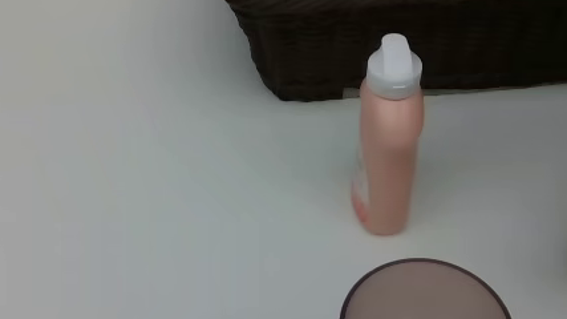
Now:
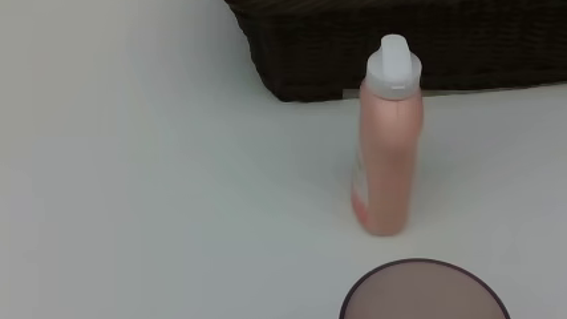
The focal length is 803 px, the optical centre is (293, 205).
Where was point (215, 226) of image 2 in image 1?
[215, 226]
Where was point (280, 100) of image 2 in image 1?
[280, 99]
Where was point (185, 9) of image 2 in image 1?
[185, 8]
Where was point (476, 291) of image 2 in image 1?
[477, 291]
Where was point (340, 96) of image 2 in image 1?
[340, 95]
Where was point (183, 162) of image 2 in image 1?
[183, 162]
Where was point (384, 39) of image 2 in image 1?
[384, 38]
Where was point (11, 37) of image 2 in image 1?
[10, 36]
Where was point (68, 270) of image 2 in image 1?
[68, 269]
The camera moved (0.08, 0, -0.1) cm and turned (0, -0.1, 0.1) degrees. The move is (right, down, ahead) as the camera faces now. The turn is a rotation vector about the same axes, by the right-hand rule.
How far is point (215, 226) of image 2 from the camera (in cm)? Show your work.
In image 1: (215, 226)
Lens distortion: small
Corrected for the turn = (215, 226) rotated by (0, 0.1, -0.1) degrees = (216, 226)
Shift in x = 216 − 215 = 1 px, too small to triangulate
Depth ≈ 47.6 cm
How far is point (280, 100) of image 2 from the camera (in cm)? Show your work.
In image 1: (280, 99)
Lens distortion: small
Corrected for the turn = (280, 99) rotated by (0, 0.1, -0.1) degrees = (281, 99)
Shift in x = 281 − 280 = 1 px, too small to triangulate
Depth ≈ 54.5 cm
